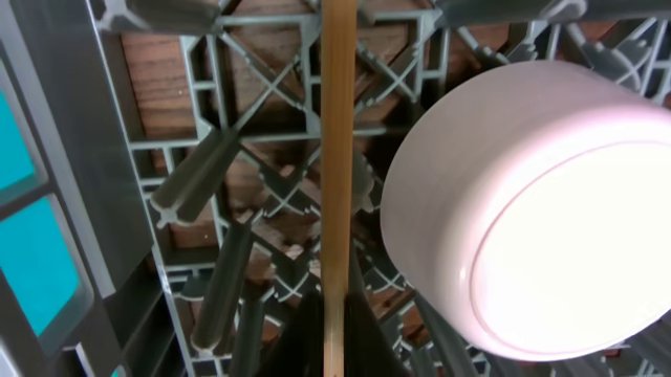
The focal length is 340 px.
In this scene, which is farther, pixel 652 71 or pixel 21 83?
pixel 652 71

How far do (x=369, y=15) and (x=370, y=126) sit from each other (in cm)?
5.0

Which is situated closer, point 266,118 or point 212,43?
point 212,43

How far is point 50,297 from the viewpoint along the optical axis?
206 millimetres

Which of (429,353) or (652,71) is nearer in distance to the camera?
(652,71)

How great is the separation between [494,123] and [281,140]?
3.78 inches

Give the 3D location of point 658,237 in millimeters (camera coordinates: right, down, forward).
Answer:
(104, 16, 107)

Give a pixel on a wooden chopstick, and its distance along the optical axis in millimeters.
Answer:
[337, 157], 81 millimeters

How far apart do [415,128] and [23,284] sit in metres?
0.240

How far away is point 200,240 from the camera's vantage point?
20.0cm

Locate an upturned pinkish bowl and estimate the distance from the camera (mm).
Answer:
(545, 211), 100 mm

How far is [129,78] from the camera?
0.161m

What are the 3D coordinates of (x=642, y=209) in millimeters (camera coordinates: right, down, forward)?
(95, 7, 103)

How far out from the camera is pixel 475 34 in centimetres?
16.0

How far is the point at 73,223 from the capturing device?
126 millimetres

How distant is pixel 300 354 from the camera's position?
61 mm

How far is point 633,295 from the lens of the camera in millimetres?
115

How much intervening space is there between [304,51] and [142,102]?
8.6 cm

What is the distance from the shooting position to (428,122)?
126 millimetres
